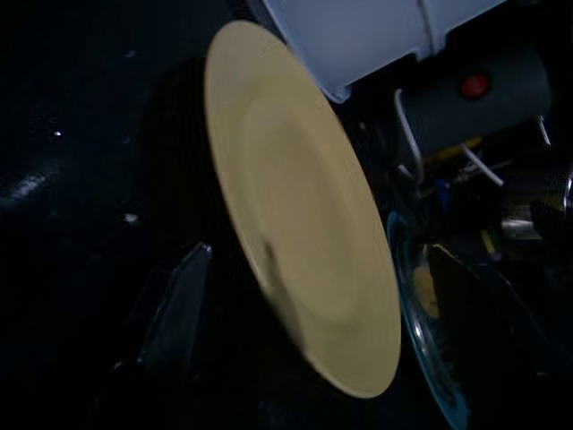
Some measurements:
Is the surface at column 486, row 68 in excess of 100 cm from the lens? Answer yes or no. No
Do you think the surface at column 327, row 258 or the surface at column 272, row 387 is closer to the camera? The surface at column 272, row 387
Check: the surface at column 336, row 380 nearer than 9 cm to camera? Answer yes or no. No
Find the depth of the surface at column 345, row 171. 28.1 cm
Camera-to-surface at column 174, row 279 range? 8.8 cm
